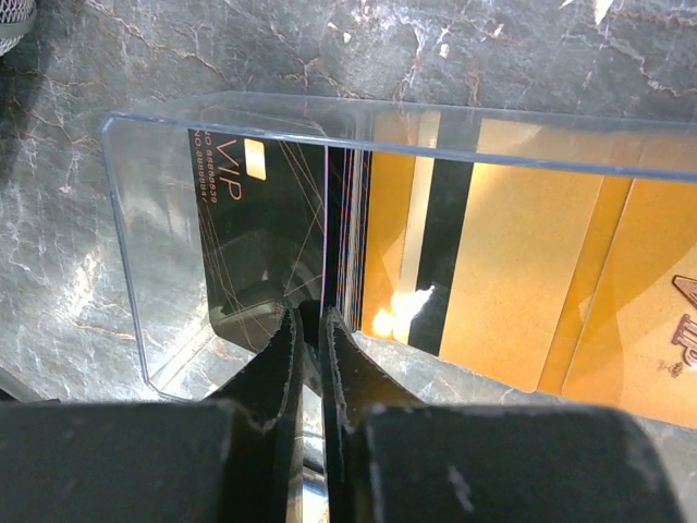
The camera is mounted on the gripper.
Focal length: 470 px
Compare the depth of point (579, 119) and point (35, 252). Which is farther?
point (35, 252)

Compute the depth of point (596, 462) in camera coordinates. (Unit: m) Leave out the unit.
0.032

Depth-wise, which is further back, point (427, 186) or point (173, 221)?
point (173, 221)

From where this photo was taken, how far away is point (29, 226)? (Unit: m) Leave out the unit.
0.231

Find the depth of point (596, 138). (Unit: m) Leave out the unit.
0.139

